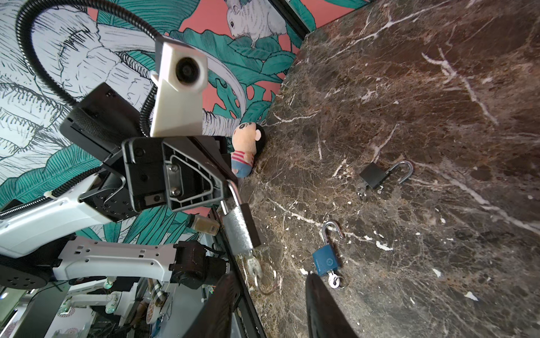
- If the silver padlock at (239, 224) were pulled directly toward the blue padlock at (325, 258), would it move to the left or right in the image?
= right
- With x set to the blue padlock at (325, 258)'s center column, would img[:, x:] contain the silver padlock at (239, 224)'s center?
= no
